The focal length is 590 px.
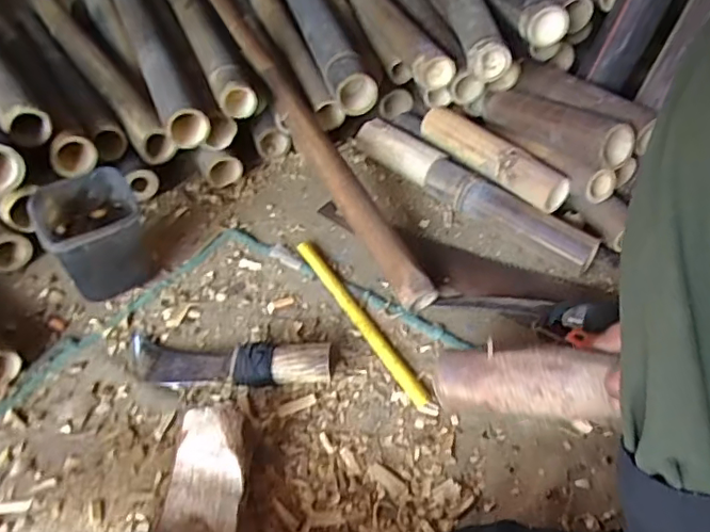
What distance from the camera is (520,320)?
2.318 ft

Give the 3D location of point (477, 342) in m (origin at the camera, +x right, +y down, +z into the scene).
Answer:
(0.148, 0.093, 0.718)

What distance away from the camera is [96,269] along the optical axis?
73.0 cm

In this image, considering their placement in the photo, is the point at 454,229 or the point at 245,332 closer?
the point at 245,332

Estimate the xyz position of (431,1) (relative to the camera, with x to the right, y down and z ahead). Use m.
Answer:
(0.132, -0.457, 1.026)

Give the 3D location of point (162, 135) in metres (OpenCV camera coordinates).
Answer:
(-0.270, -0.182, 0.833)

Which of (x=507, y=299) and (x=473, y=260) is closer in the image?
(x=507, y=299)

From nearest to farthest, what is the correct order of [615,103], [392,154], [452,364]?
[452,364] < [615,103] < [392,154]

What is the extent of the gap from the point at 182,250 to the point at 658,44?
28.91 inches

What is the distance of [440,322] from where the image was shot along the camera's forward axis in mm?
735

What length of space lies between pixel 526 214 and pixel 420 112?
0.285 metres

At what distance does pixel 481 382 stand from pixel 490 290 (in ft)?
0.695

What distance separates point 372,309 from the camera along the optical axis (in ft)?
2.450

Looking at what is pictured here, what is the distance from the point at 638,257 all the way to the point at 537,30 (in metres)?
0.591

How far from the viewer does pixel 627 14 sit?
827 millimetres

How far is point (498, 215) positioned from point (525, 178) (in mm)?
60

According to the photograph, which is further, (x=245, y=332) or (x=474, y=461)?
(x=245, y=332)

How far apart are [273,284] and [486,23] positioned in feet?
1.486

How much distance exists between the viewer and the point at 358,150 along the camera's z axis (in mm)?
966

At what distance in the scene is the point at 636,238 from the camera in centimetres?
28.4

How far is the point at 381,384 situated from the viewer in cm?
67.0

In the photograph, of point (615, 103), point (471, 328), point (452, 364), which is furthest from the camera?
point (615, 103)

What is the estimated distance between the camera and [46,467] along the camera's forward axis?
1.933 ft
